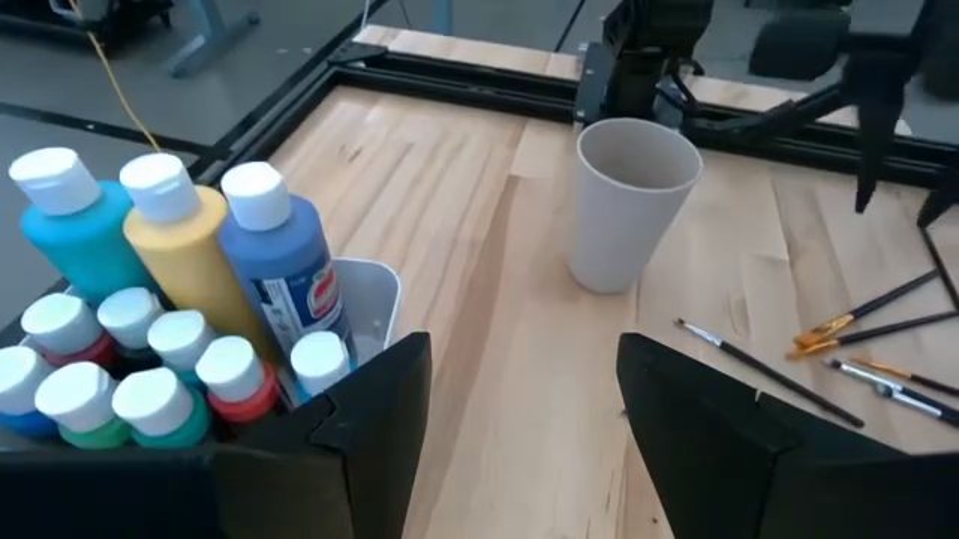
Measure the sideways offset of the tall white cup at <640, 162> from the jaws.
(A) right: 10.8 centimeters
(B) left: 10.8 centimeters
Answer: A
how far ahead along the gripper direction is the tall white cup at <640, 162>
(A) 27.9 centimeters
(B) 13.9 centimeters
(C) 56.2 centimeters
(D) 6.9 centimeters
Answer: A
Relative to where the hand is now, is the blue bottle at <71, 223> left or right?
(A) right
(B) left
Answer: B
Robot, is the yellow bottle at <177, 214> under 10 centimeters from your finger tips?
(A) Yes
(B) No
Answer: B
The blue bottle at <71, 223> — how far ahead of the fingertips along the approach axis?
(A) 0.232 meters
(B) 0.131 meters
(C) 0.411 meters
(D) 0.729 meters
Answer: B
